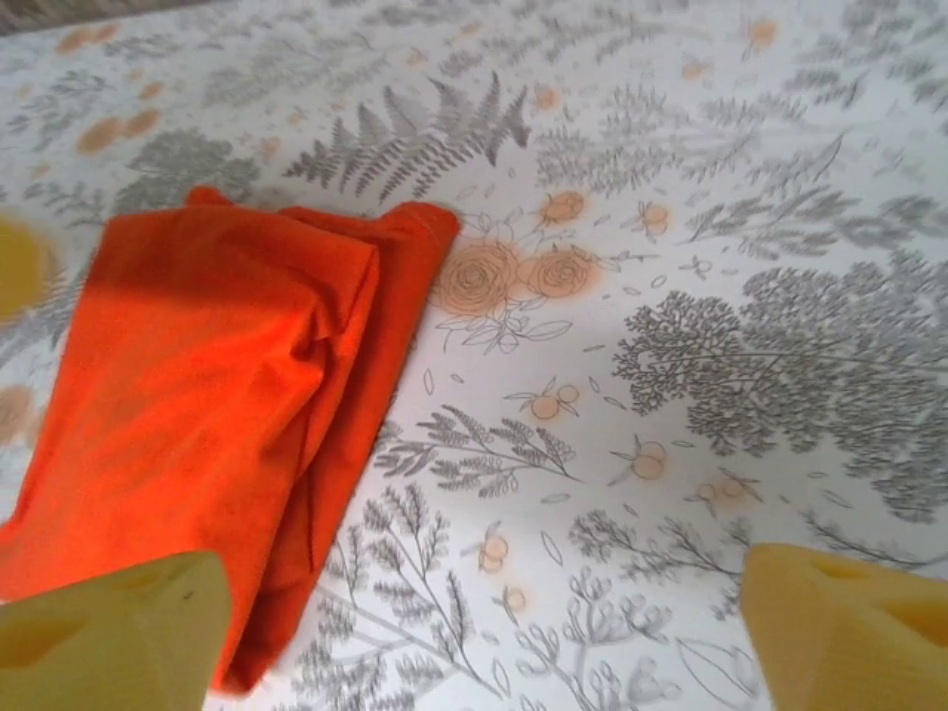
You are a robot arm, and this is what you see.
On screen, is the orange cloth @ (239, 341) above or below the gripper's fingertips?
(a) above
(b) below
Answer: (a)
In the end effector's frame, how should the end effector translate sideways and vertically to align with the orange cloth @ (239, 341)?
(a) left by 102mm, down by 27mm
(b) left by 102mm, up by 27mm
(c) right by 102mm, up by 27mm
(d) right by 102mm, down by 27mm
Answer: (a)
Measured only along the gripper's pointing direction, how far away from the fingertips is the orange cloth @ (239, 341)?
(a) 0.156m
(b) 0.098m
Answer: (a)
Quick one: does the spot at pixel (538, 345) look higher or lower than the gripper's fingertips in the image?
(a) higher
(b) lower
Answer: (a)
